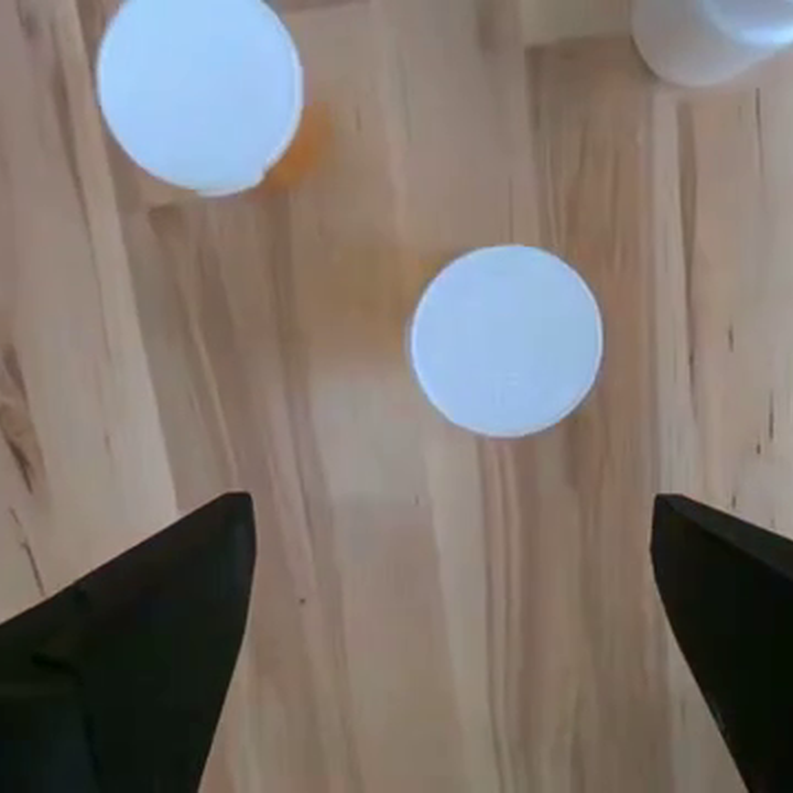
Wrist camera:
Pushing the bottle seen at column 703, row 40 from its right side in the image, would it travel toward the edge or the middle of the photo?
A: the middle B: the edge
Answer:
A
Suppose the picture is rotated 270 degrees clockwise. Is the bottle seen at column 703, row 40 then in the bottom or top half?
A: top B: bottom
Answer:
A
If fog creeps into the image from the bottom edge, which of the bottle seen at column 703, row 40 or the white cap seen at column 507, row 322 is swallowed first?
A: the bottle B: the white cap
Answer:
B
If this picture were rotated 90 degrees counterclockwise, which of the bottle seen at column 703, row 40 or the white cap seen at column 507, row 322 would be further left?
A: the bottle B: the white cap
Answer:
A
